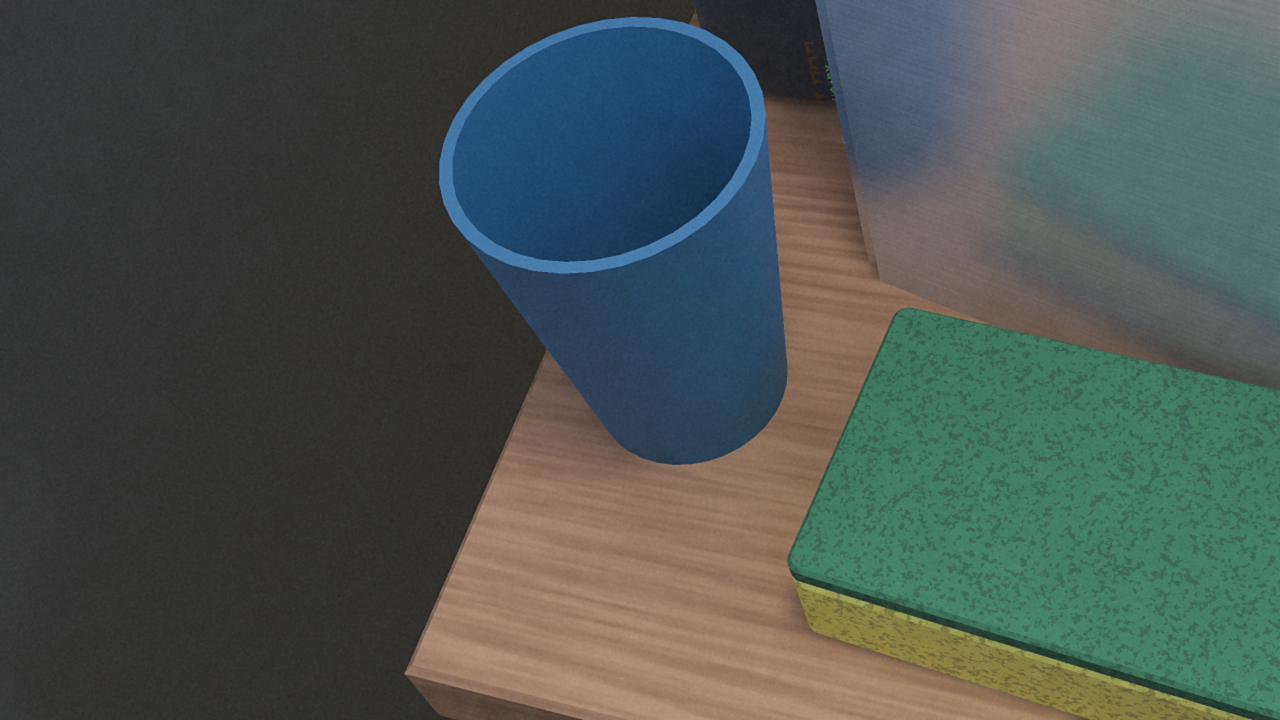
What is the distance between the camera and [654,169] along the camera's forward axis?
1.354 feet

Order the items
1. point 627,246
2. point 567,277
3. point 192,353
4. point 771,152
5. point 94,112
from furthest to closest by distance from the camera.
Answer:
point 192,353 > point 94,112 > point 771,152 > point 627,246 > point 567,277

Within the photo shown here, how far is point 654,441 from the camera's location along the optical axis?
1.358ft

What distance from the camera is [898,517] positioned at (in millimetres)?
364

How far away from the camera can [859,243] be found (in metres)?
0.451

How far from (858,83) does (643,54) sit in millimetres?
50

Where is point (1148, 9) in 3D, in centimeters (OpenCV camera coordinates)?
(9.3, -6.4, 30.6)

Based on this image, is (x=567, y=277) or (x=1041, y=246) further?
(x=1041, y=246)

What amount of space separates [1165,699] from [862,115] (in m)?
0.145

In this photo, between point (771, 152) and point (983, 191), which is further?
point (771, 152)

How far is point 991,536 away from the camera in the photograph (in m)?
0.357

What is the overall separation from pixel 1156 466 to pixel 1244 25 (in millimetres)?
102

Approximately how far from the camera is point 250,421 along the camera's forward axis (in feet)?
2.344

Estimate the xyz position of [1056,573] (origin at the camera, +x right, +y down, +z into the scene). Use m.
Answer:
(0.087, 0.044, 0.348)

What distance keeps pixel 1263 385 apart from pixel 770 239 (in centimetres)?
11.6

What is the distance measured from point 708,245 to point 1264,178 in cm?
11.0

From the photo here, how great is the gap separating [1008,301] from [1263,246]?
82mm

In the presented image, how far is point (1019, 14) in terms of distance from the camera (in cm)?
32.8

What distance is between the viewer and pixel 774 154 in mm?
476

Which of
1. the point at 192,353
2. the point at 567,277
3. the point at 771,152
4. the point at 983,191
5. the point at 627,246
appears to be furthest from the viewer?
the point at 192,353

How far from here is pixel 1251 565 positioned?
1.113ft

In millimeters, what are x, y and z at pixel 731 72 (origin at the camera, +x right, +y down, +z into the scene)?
(20, -63, 368)
